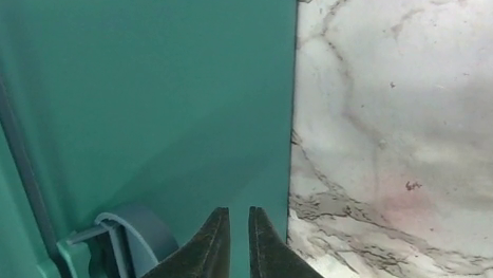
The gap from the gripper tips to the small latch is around 3.9 centimeters.
